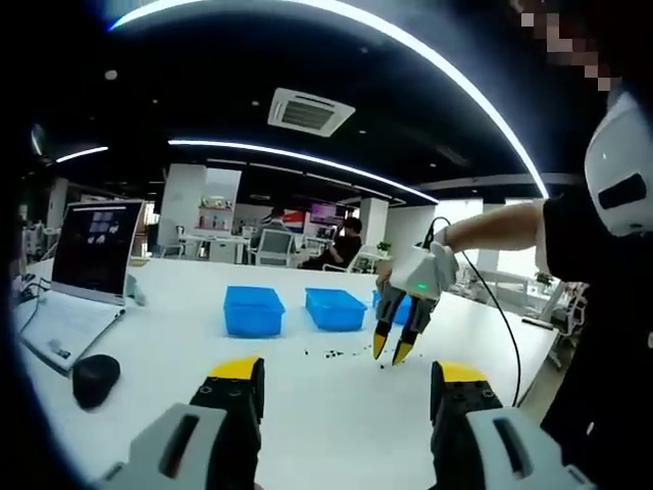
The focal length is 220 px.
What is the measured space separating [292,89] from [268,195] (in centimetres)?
339.0

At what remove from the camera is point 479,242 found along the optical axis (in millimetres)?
318

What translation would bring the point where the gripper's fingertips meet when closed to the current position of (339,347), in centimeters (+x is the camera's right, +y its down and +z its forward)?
(-0.3, 10.7, 25.8)

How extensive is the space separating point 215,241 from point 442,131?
3.481 meters

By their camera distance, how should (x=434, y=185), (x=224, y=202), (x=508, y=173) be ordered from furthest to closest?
(x=434, y=185) > (x=224, y=202) > (x=508, y=173)

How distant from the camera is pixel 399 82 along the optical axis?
4.916 feet

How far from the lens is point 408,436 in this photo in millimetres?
173

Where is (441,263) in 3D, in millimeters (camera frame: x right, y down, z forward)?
(121, 0, 244)

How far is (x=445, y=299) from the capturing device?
92.8 centimetres

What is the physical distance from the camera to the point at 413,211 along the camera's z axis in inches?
197.62

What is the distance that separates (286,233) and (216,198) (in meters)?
1.938

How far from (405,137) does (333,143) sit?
1196mm

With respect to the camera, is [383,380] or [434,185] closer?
[383,380]

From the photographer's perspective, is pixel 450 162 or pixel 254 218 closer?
pixel 450 162

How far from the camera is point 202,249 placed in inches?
116.64

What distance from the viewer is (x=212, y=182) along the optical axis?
11.158 ft

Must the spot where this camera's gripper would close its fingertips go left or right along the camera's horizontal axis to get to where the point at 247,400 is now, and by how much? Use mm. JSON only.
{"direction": "left", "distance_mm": 35}

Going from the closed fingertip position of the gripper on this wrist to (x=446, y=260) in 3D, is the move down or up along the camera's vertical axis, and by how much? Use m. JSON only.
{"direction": "up", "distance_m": 0.054}

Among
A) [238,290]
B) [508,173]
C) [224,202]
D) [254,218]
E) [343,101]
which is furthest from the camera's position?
[254,218]

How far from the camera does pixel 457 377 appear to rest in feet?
0.271

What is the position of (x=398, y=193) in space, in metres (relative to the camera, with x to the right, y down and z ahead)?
(1.391, -1.740, 5.019)

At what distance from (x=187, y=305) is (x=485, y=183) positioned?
441.1 centimetres

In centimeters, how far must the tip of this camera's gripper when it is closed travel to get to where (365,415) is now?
15.9

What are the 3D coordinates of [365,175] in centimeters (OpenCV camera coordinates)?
(48.3, -182.3, 415.5)

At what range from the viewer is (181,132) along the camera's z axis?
2.359m

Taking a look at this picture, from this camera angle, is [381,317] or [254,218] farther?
[254,218]

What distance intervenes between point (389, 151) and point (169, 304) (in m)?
3.591
